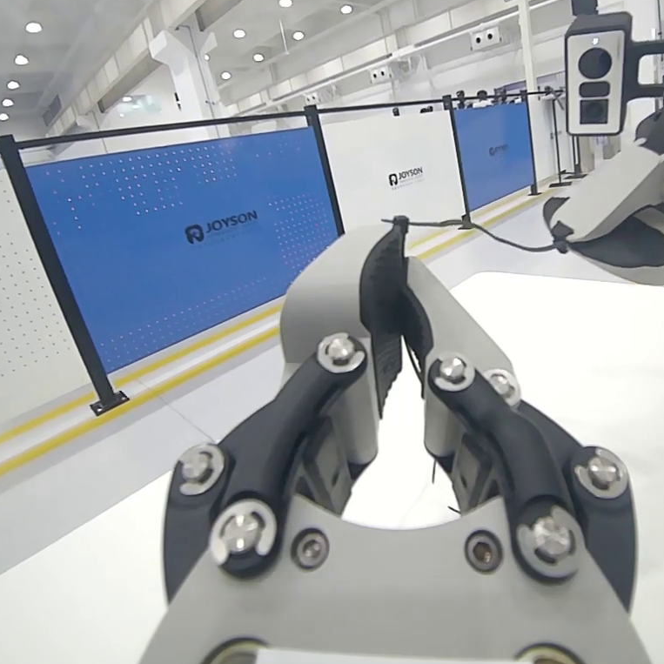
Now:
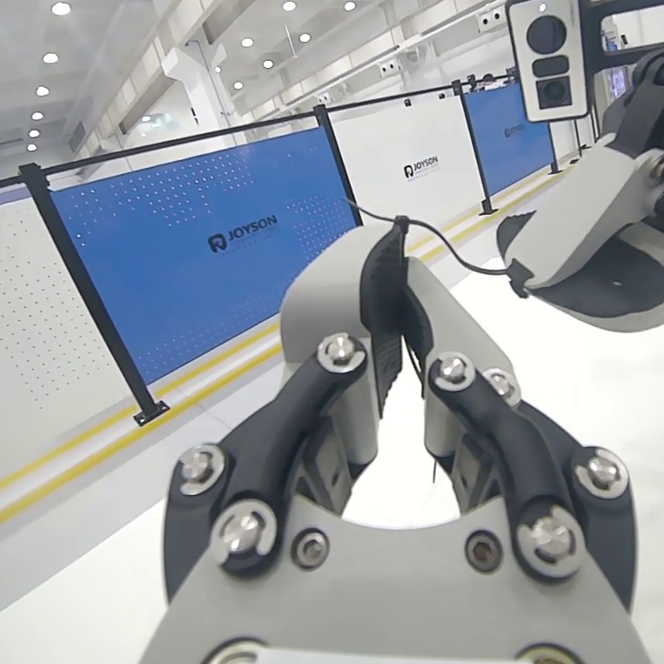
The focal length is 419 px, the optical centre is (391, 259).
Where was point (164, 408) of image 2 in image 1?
[123, 399]
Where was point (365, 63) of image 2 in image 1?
[356, 68]
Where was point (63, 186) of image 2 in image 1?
[37, 162]
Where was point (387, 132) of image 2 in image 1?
[374, 139]
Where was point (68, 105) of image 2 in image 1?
[46, 77]
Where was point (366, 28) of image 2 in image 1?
[361, 33]
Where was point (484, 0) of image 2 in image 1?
[478, 19]
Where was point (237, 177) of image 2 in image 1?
[220, 168]
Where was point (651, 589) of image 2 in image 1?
hidden
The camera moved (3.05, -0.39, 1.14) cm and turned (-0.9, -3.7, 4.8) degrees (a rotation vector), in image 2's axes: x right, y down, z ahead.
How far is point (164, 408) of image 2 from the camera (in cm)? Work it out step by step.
Match in image 1: (123, 399)
Lens distortion: too large to triangulate
Estimated depth: about 189.4 cm
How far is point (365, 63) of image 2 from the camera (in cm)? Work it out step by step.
Match in image 1: (356, 68)
Lens distortion: small
With the camera's turn undone = (356, 68) rotated by (0.9, 3.7, -4.8) degrees = (367, 63)
Disparity in x = 367 - 365 = 2 px, too small to triangulate
Estimated depth: about 569.6 cm
